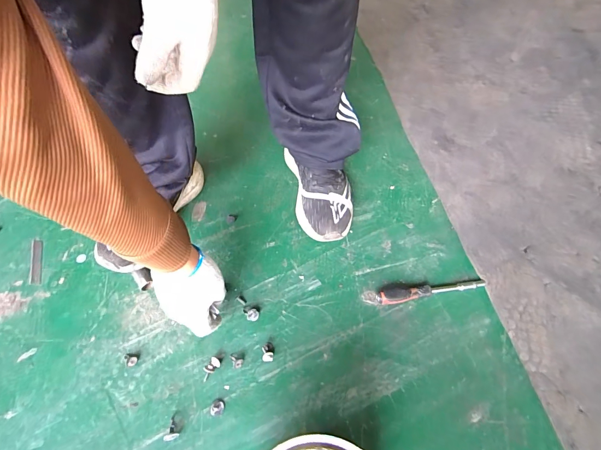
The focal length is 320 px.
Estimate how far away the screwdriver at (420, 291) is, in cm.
54.9
